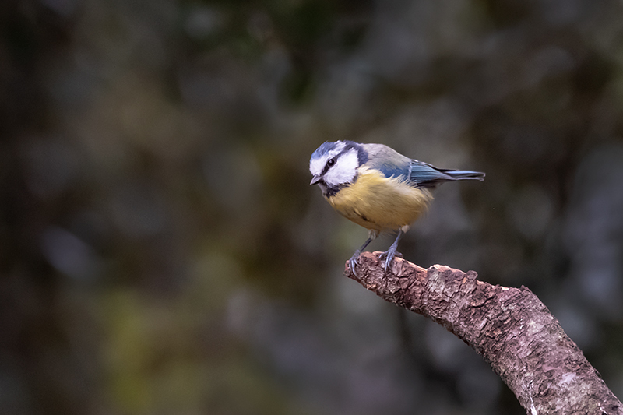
Operator: Let me know the depth of the blue tit. (in mm) Reply in plain English.
Robot: The blue tit appears at a camera distance of 389 millimeters.
